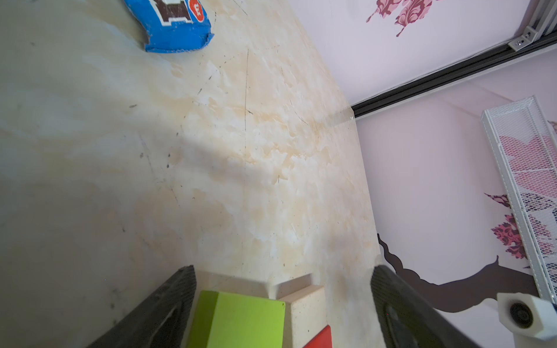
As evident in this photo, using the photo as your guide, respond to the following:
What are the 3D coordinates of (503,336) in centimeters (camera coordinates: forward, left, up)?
(40.5, -46.0, -31.0)

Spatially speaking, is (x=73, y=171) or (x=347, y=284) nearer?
(x=73, y=171)

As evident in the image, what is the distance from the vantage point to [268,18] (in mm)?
221

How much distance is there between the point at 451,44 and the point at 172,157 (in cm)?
68.5

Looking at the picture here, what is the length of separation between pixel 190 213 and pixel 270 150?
0.299ft

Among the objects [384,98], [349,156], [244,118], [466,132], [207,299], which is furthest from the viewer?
[384,98]

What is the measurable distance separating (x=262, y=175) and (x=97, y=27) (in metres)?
0.117

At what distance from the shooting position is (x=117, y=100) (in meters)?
0.085

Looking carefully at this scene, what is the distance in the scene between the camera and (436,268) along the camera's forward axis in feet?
1.587

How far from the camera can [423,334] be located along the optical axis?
0.211ft

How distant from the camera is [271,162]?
0.574 ft

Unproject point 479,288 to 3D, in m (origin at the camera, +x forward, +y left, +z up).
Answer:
(0.437, -0.447, -0.237)

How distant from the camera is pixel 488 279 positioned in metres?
0.432

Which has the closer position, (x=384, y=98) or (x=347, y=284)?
(x=347, y=284)

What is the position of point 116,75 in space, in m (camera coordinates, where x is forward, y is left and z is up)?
(0.086, 0.071, 0.041)

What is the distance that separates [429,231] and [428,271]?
92mm

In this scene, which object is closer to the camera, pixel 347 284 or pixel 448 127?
pixel 347 284

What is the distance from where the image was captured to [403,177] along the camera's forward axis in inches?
22.36

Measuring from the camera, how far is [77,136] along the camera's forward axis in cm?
7.3

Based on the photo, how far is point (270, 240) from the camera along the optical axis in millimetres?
154

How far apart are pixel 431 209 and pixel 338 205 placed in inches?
14.82

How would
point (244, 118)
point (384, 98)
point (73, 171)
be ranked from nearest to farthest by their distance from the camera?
point (73, 171), point (244, 118), point (384, 98)

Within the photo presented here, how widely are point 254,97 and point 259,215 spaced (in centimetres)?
9.5
